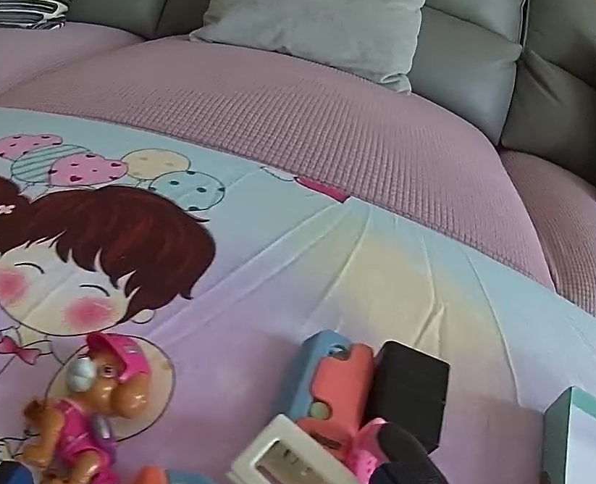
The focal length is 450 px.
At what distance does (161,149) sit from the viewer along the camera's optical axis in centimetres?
38.5

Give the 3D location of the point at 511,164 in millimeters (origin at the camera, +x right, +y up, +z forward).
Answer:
(437, 177, 828)

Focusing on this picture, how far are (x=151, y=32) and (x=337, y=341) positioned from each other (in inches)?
37.56

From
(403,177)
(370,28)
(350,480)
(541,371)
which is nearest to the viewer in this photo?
(350,480)

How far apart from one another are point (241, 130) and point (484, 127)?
2.067 feet

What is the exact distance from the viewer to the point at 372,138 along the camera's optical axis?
0.537m

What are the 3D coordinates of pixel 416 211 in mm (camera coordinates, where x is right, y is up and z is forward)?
(120, 34, 440)

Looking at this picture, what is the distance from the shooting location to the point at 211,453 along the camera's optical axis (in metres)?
0.181

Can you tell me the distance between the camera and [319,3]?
2.380 ft

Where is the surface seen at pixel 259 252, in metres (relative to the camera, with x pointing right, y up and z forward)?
(-0.025, -0.007, 0.295)

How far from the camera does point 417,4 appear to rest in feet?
2.509

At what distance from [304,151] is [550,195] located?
478 mm

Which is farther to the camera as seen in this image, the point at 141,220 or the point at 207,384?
the point at 141,220

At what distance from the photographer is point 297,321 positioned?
25.6 centimetres

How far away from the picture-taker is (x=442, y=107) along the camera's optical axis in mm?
854

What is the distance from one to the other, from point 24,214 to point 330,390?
23.1cm

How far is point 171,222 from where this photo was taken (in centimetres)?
29.5

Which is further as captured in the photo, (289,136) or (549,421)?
(289,136)

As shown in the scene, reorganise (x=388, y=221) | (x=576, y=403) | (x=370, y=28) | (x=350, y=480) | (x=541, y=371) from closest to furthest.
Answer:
(x=350, y=480) < (x=576, y=403) < (x=541, y=371) < (x=388, y=221) < (x=370, y=28)

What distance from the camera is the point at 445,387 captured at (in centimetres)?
21.8

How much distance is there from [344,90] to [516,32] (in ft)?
1.831

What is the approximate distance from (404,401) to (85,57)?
729 mm

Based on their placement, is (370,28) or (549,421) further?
(370,28)
